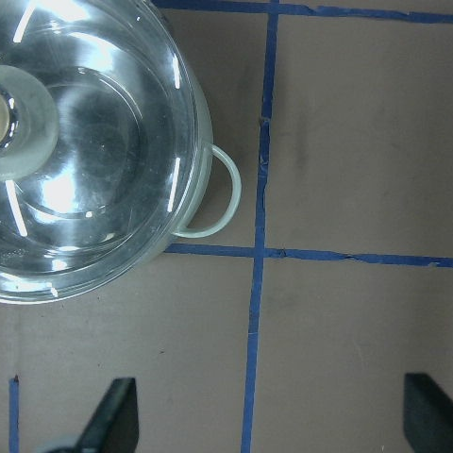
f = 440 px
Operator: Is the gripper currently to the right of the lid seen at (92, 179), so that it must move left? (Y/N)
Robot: Y
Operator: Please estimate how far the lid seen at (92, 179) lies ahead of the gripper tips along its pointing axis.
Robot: The lid seen at (92, 179) is 23.4 centimetres ahead.
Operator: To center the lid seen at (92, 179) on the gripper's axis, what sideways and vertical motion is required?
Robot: Go 13.7 centimetres left and 7.3 centimetres up.
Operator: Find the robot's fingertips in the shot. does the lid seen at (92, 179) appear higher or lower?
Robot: The lid seen at (92, 179) is higher in the shot.
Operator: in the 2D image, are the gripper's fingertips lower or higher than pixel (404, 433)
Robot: In the 2D image, the gripper's fingertips appear higher than pixel (404, 433).
